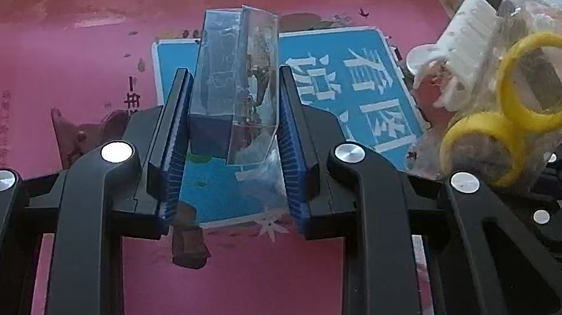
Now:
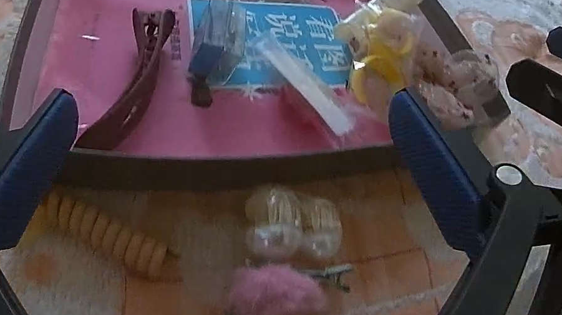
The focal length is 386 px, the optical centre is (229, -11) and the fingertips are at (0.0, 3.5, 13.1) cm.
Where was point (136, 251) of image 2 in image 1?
out of view
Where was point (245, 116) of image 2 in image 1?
[264, 276]
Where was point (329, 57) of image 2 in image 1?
[383, 124]
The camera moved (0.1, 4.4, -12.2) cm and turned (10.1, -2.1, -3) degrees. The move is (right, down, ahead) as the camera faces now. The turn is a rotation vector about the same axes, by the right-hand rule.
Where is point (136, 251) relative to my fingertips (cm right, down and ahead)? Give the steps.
Match in image 1: out of view, so can't triangulate
Depth ≈ 12.7 cm
Right of the camera ≈ -3.8 cm
Down from the camera ≈ 10.8 cm
Offset = (right, down, depth) - fingertips = (-3.8, 10.8, 12.7) - (0.0, 3.5, 13.1) = (-3.8, 7.3, -0.4) cm
Would closing now pinch that exact spot? no
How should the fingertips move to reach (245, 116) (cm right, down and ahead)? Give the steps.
Match in image 1: (264, 276)
Lens distortion: too large to triangulate
Depth ≈ 21.1 cm
Right of the camera ≈ 0.9 cm
Down from the camera ≈ 7.3 cm
Offset = (right, down, depth) - fingertips = (0.9, 7.3, 21.1) - (0.0, 3.5, 13.1) = (0.9, 3.8, 8.0) cm
Would closing now pinch that exact spot? no
